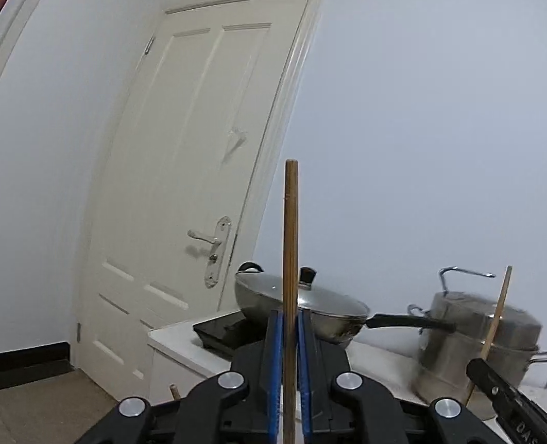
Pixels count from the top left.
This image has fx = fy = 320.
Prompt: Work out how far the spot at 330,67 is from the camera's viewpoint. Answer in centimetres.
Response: I'd say 101.1 centimetres.

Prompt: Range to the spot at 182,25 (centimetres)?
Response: The camera is 132.3 centimetres from the spot at 182,25.

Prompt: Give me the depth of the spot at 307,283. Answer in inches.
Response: The spot at 307,283 sits about 27.9 inches away.

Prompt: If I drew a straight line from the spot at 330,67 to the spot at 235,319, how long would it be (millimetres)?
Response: Close to 867 millimetres.

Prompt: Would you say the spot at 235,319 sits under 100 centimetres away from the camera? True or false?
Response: true

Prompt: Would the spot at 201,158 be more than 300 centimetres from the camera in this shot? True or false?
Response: false

